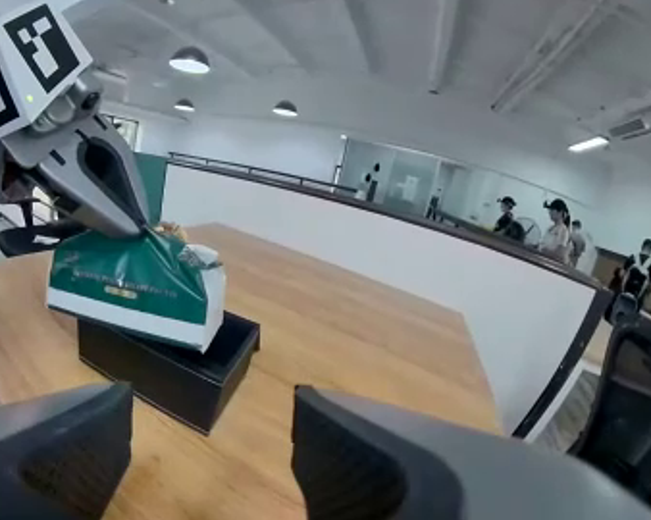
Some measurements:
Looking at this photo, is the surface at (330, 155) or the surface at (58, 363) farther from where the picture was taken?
The surface at (330, 155)
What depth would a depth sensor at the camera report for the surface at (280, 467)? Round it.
Approximately 29 cm
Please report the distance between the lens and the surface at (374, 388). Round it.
Approximately 50 cm
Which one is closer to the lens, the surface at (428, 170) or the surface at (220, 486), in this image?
The surface at (220, 486)
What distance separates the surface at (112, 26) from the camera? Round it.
Approximately 315 cm
